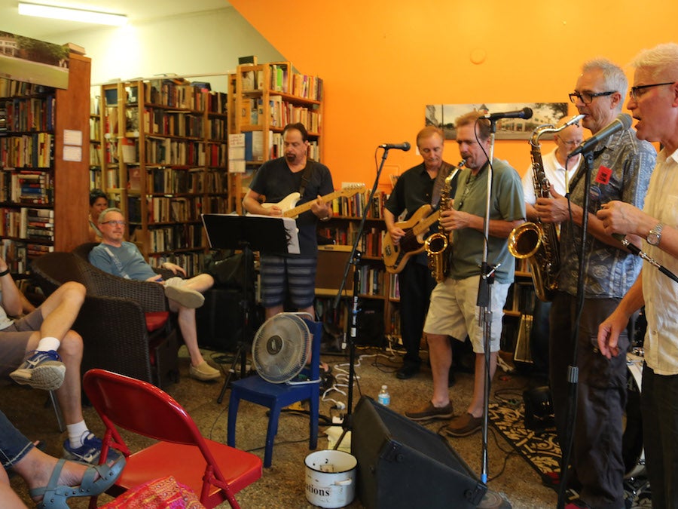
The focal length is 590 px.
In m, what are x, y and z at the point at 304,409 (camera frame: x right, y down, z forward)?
(-0.21, 0.95, 3.61)

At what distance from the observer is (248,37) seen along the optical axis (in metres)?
7.98

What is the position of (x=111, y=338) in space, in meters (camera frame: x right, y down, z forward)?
(-1.27, 0.47, 3.36)

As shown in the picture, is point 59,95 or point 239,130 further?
point 239,130

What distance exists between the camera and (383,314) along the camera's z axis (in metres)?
5.19

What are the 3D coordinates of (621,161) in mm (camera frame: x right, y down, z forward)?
(1086, -357, 2203)

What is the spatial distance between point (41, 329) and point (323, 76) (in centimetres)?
377

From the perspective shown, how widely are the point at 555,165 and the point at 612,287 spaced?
156 centimetres

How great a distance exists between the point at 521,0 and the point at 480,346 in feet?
10.9

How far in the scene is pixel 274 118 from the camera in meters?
5.34

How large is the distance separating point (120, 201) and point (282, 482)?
5.04m

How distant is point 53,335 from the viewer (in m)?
2.91

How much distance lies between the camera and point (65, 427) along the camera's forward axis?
11.0ft

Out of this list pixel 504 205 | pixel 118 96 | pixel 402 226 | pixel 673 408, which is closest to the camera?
pixel 673 408

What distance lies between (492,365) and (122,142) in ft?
17.1

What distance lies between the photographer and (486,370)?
2391 millimetres

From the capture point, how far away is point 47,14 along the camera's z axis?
27.3 ft

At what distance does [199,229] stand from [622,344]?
5.90 m

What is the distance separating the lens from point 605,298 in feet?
7.29

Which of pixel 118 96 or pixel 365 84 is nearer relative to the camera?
pixel 365 84

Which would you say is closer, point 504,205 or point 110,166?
point 504,205

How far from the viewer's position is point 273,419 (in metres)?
2.86

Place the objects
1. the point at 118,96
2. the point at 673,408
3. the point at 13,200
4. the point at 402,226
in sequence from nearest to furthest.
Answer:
the point at 673,408 < the point at 402,226 < the point at 13,200 < the point at 118,96
